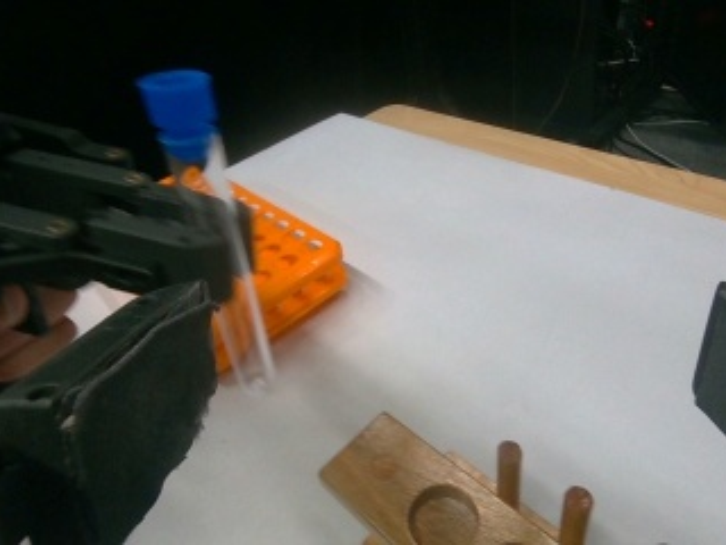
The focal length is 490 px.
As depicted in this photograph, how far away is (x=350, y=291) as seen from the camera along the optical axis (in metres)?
0.39

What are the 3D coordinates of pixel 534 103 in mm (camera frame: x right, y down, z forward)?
(541, -533, 1512)

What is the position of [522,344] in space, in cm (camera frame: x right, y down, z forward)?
(10.4, 4.7, 31.4)

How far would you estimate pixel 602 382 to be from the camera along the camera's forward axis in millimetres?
279

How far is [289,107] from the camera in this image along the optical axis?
4.378 feet

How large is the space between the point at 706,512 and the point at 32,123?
328 mm

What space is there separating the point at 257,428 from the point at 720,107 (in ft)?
5.63

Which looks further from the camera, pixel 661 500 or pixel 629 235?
pixel 629 235

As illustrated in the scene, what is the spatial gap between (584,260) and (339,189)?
262mm

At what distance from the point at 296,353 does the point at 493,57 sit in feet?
4.66

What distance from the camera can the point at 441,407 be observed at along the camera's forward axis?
29.0 cm

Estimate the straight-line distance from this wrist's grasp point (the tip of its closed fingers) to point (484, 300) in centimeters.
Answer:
25.2

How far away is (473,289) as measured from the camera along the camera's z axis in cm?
36.3

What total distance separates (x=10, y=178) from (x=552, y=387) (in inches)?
10.80

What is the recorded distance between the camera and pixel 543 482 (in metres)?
0.24

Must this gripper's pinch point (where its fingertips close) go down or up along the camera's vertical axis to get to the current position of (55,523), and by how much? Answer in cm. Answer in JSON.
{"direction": "down", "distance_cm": 2.3}

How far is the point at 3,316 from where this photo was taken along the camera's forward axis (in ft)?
0.51

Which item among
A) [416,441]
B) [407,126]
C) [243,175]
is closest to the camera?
[416,441]

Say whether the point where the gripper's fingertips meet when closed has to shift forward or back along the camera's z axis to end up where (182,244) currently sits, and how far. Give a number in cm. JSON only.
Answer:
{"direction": "forward", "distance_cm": 3.1}

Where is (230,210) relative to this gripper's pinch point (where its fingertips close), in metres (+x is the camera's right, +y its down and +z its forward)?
(-0.058, -0.025, 0.042)

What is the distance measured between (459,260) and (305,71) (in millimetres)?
1120

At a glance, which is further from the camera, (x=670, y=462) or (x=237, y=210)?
(x=670, y=462)

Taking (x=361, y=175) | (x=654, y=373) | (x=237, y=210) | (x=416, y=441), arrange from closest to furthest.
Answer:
(x=237, y=210) → (x=416, y=441) → (x=654, y=373) → (x=361, y=175)

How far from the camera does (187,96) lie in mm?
136

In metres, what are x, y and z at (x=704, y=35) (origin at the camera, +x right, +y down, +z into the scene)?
(1.119, -0.779, 1.517)

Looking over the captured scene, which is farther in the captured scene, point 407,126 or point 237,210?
point 407,126

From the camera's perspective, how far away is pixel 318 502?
0.854 feet
